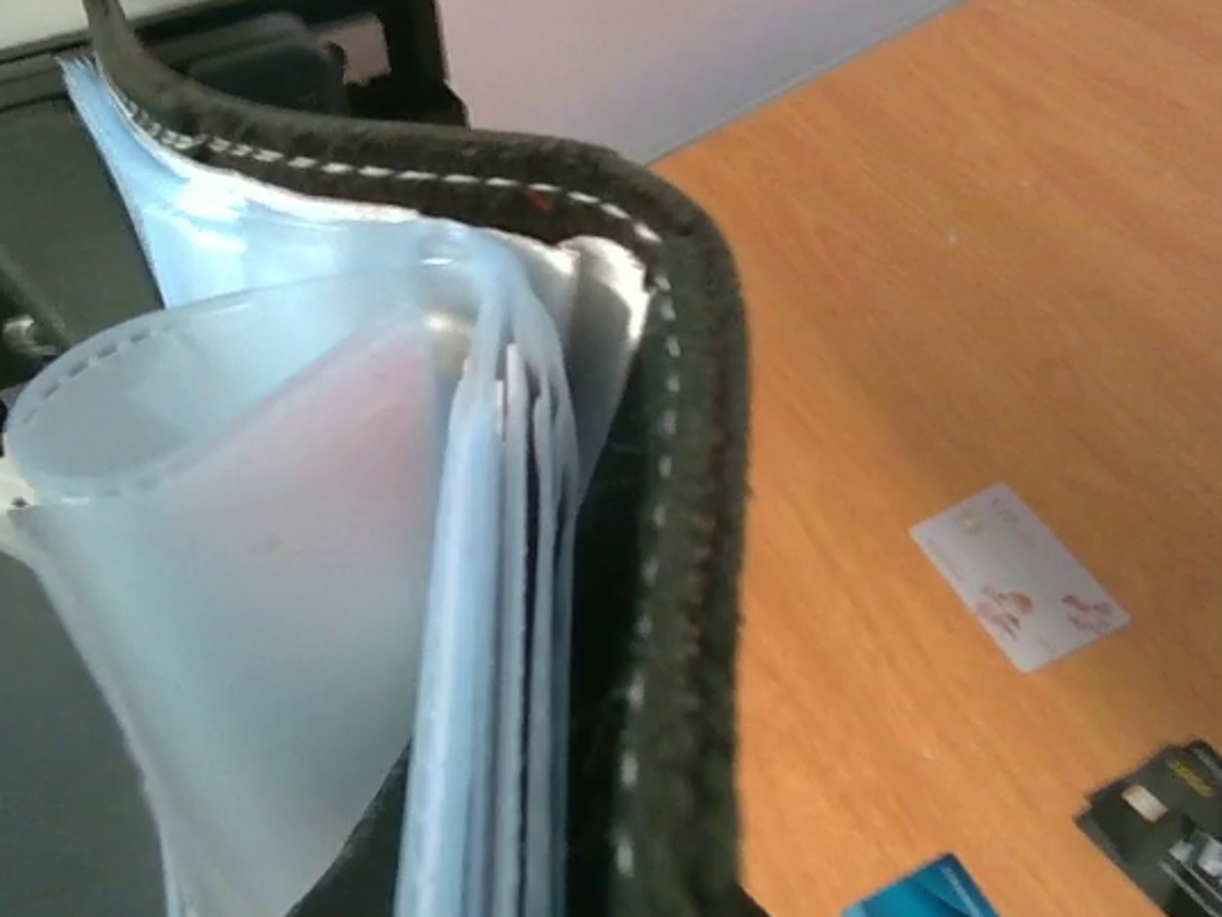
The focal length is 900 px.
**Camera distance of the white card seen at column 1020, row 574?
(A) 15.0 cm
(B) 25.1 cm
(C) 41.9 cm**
C

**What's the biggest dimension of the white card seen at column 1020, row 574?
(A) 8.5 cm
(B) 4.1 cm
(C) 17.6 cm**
A

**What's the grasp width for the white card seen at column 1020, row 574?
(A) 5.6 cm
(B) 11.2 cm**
A

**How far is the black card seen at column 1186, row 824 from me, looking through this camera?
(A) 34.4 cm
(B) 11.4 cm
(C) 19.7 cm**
A

